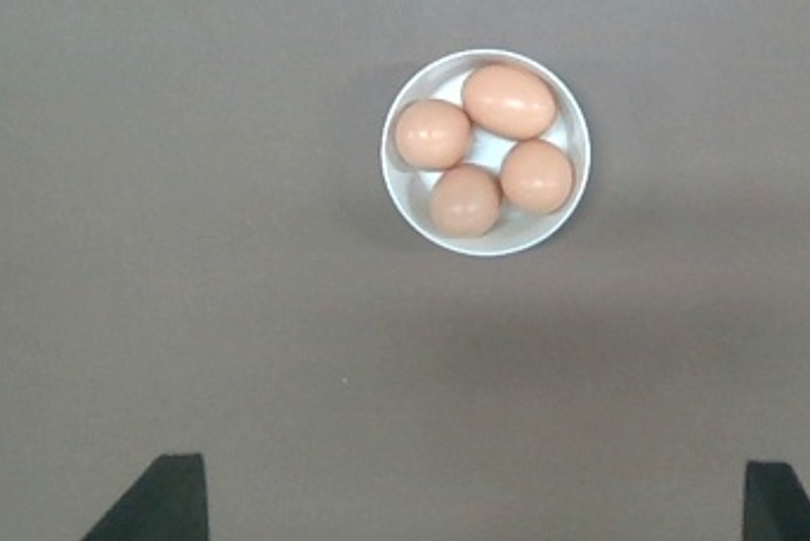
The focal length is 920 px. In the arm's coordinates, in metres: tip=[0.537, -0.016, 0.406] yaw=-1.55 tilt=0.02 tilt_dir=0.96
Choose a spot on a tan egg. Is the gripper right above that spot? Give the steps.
Tan egg: pixel (534, 171)
Spot straight below the gripper: (530, 190)
Offset right in the picture ≈ 0.002 m
Offset up in the picture ≈ 0.010 m
Picture right, in the arm's axes = (cos(yaw), sin(yaw)) = (cos(-1.55), sin(-1.55)) = (0.021, -1.000)
Picture up, in the arm's axes = (-sin(yaw), cos(yaw)) = (1.000, 0.021)
Move = offset right × picture right + offset up × picture up = 0.002 × (0.021, -1.000) + 0.010 × (1.000, 0.021) = (0.010, -0.002) m
Target = tip + move = (0.537, -0.016) + (0.010, -0.002) = (0.547, -0.018) m
Distance to move = √(0.010² + (-0.002)²) = 0.010 m
Lined up (within 0.02 m)? 0.010 < 0.02, so yes
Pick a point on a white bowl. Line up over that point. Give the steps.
White bowl: pixel (520, 230)
Spot straight below the gripper: (530, 190)
Offset right in the picture ≈ -0.007 m
Offset up in the picture ≈ -0.026 m
Picture right, in the arm's axes = (cos(yaw), sin(yaw)) = (cos(-1.55), sin(-1.55)) = (0.021, -1.000)
Picture up, in the arm's axes = (-sin(yaw), cos(yaw)) = (1.000, 0.021)
Move = offset right × picture right + offset up × picture up = -0.007 × (0.021, -1.000) + (-0.026) × (1.000, 0.021) = (-0.026, 0.006) m
Target = tip + move = (0.537, -0.016) + (-0.026, 0.006) = (0.511, -0.010) m
Distance to move = √((-0.026)² + 0.006²) = 0.027 m
Lined up before the move (within 0.02 m)? 0.027 ≥ 0.02, so no
